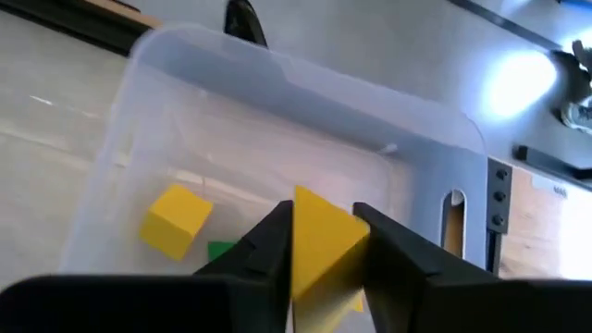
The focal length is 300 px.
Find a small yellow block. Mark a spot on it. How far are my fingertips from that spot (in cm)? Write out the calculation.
Where the fingertips would meet: pixel (324, 218), depth: about 10.9 cm
Small yellow block: pixel (178, 213), depth: about 19.1 cm
Ahead = object depth - fingertip depth = 19.1 - 10.9 = 8.2 cm
Right of the fingertips: about -8.5 cm
Down from the fingertips: about 1.1 cm
Total distance = sqrt(ahead^2 + right^2 + down^2) = sqrt(8.2^2 + (-8.5)^2 + 1.1^2) = 11.9 cm
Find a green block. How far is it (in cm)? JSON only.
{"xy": [215, 246], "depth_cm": 20.4}
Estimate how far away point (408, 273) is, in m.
0.063
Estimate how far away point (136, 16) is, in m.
0.218
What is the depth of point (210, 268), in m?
0.061
